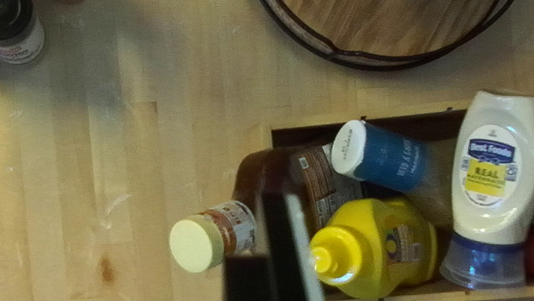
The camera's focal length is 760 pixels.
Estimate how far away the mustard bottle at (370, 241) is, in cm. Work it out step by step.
Physical size ≈ 7.1 cm
Edge pixels: (355, 200), (390, 292)
Size in pixels = √((390 - 355)² + (292 - 200)²) = 98 px
Depth = focal length · physical size / size in pixels = 760 · 7.1 / 98 = 55.1 cm
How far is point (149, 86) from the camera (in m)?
0.622
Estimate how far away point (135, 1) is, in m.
0.621
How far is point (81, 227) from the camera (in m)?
0.617
